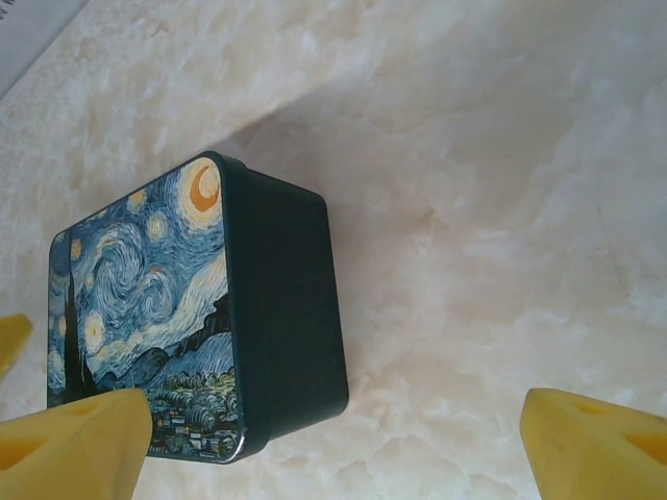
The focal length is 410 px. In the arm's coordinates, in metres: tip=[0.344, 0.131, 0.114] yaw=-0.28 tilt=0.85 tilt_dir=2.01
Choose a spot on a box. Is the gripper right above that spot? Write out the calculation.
Box: at (193, 289)
Spot straight below the gripper: (479, 365)
Gap right in the image ≈ -0.097 m
Gap up in the image ≈ 0.033 m
Image right, in the arm's axes = (cos(yaw), sin(yaw)) = (cos(-0.28), sin(-0.28)) = (0.961, -0.276)
Image up, in the arm's axes = (-sin(yaw), cos(yaw)) = (0.276, 0.961)
Move = gap right · image right + gap up · image up = -0.097 · (0.961, -0.276) + 0.033 · (0.276, 0.961) = (-0.084, 0.058) m
Goal = tip + move = (0.344, 0.131) + (-0.084, 0.058) = (0.260, 0.189) m
Distance to move = √((-0.084)² + 0.058²) = 0.102 m
Lined up (within 0.02 m)? 0.102 ≥ 0.02, so no
